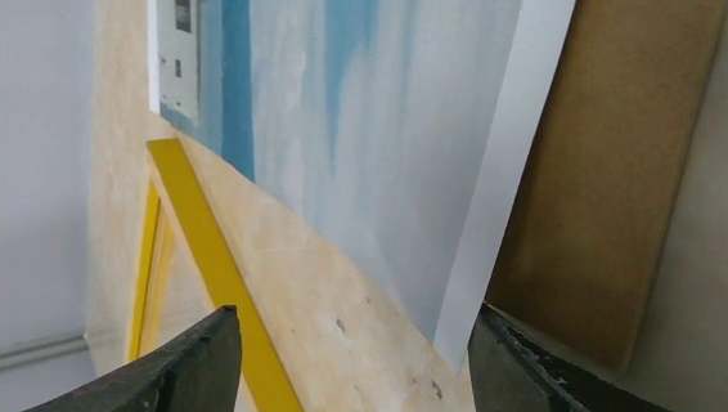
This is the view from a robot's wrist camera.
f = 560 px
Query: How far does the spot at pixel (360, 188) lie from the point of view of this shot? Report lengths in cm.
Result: 18.9
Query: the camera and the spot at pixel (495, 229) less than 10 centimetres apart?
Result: nope
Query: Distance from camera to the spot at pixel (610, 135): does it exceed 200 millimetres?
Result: nope
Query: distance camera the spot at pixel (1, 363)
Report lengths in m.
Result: 0.868
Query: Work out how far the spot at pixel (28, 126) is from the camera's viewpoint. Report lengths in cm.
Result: 59.1
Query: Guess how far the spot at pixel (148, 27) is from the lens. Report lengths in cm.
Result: 35.7
